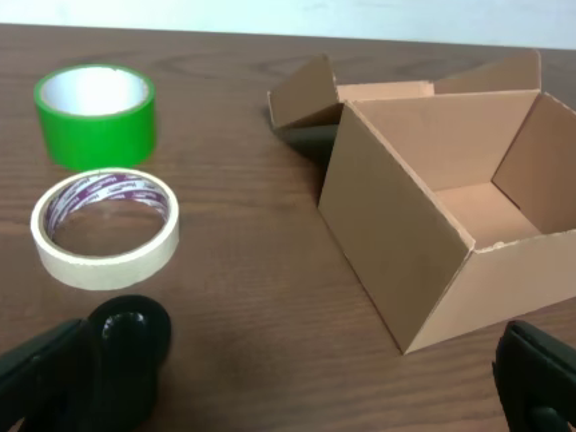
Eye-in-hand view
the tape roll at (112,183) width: 8.7 cm
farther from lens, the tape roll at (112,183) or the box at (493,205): The box
